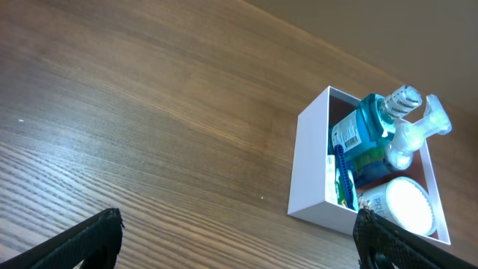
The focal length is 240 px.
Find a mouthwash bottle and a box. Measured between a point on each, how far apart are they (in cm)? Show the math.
Mouthwash bottle: pixel (364, 131), depth ≈ 34.2 cm
Box: pixel (339, 104), depth ≈ 41.0 cm
Difference across the image ≈ 4.6 cm
Depth difference = 41.0 − 34.2 = 6.8 cm
Straight-line distance = √(difference across the image² + depth difference²) = √(4.6² + 6.8²) = 8.2 cm
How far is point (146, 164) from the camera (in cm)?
32.6
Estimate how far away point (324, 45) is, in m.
0.60
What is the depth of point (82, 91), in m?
0.34
